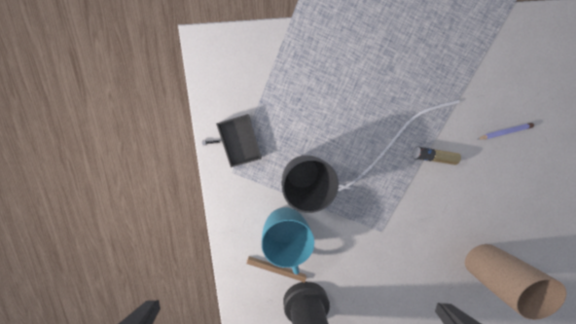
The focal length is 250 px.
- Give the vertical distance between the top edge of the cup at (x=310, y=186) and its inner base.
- 8 cm.
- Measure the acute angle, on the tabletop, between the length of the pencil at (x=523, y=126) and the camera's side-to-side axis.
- 14 degrees.
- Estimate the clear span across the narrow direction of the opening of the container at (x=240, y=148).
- 5 cm.
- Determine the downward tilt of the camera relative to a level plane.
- 78 degrees.
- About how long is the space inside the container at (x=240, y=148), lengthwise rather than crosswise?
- 7 cm.
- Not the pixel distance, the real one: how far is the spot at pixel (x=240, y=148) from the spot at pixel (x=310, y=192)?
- 14 cm.
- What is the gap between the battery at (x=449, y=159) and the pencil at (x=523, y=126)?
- 4 cm.
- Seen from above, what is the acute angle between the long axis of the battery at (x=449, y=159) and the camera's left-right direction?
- 10 degrees.
